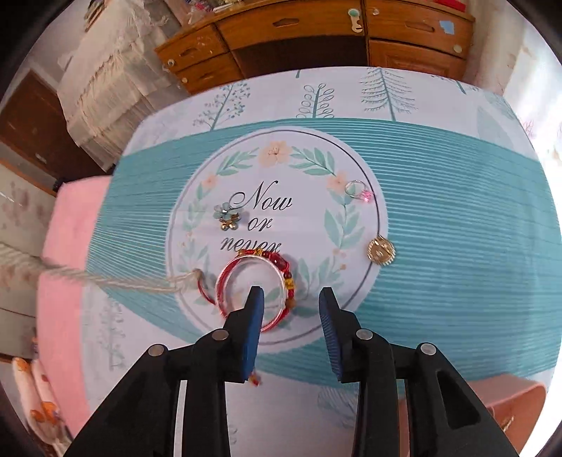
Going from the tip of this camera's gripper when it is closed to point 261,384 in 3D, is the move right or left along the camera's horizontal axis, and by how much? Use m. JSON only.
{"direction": "left", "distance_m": 0.022}

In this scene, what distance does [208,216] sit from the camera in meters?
0.188

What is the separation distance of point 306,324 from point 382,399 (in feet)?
0.312

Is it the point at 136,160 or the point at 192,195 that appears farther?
the point at 136,160

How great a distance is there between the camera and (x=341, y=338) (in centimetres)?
7.8

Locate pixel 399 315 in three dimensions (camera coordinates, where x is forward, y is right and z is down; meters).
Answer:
(0.125, 0.073, 0.049)

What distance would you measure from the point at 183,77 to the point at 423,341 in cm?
115.6

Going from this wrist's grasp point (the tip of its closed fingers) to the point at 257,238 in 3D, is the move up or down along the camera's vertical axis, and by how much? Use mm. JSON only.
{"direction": "up", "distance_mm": 39}

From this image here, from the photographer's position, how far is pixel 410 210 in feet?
0.465

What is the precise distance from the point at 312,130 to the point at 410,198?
4.35 inches

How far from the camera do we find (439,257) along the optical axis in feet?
0.415

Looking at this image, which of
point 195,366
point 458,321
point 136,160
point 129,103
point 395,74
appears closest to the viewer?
point 195,366

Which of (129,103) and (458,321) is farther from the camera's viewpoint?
(129,103)

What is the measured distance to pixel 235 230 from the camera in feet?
0.575

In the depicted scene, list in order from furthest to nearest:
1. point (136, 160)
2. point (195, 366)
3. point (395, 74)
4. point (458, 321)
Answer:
point (136, 160)
point (395, 74)
point (458, 321)
point (195, 366)

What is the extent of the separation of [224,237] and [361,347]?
0.140m

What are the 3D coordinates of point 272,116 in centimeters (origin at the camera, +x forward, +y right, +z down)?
(20.6, -2.0, -13.7)

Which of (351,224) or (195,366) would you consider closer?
(195,366)

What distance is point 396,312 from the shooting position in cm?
12.6

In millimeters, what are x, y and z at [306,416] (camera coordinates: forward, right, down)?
(118, 11, 126)

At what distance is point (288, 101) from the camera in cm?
20.8

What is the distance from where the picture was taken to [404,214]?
0.142 meters

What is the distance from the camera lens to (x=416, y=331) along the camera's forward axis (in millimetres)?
118

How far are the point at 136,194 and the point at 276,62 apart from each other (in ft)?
2.381

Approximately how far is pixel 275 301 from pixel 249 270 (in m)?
0.032

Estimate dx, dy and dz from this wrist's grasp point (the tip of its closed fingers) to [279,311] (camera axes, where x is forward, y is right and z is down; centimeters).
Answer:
(1.5, -0.9, 1.2)

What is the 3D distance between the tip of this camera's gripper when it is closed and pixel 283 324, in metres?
0.026
